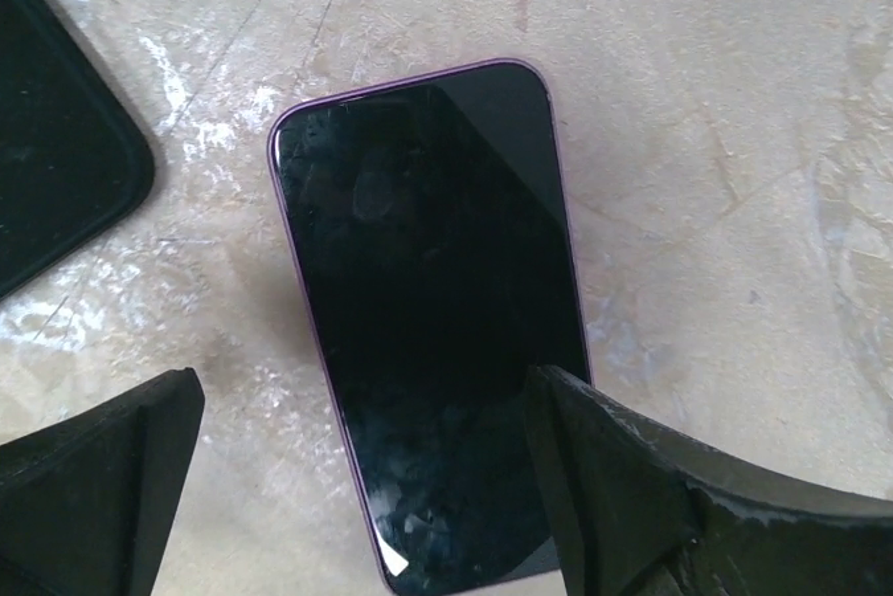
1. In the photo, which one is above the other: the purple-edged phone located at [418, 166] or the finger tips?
the purple-edged phone located at [418, 166]
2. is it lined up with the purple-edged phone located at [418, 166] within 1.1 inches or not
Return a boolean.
false
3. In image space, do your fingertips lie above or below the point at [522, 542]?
above
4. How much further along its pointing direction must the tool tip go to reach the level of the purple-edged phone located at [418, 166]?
roughly 1.5 inches
